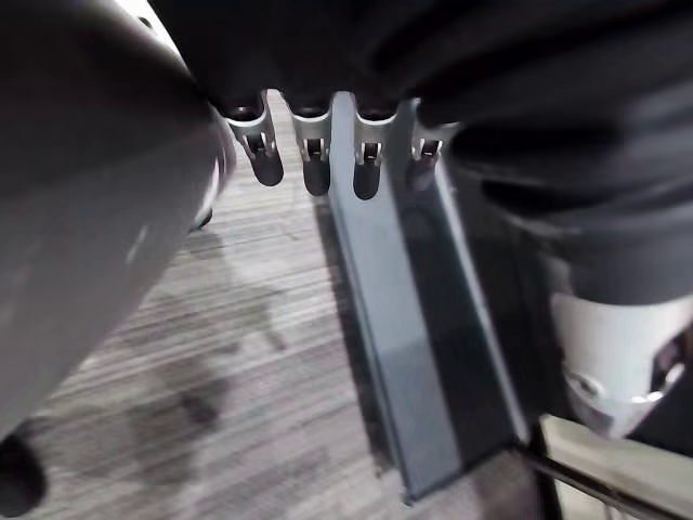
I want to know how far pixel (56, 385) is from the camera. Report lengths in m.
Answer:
About 0.071 meters.
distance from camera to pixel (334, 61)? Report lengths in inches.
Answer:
About 2.8 inches.
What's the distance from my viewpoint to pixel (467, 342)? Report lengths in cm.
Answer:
About 55.8 centimeters.
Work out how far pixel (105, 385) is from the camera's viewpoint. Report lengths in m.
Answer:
About 0.487 meters.
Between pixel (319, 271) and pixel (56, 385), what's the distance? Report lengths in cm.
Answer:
About 55.1 centimeters.
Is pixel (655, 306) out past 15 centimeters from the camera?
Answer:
No.
